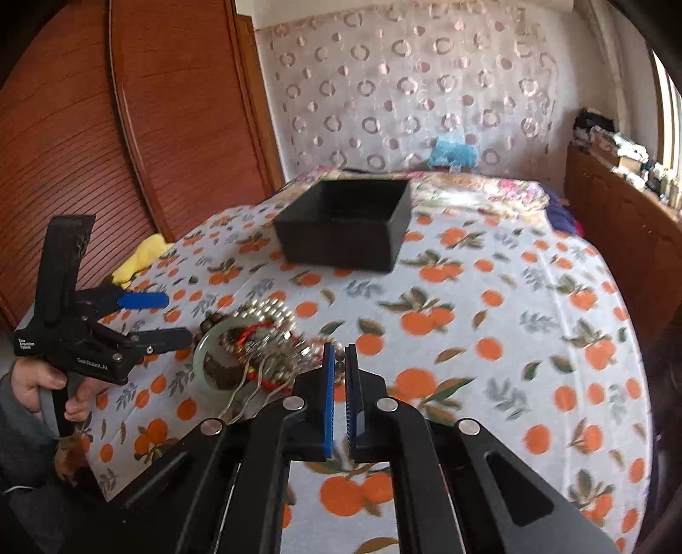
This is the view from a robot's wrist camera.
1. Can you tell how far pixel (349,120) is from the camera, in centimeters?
182.4 centimeters.
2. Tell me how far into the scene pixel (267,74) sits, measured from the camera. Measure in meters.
1.689 meters.
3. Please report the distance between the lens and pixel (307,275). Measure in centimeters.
27.8 centimeters.
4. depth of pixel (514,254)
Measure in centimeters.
24.8 centimeters.
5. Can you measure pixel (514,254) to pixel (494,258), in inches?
1.2 inches.
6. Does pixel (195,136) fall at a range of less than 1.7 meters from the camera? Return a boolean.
True
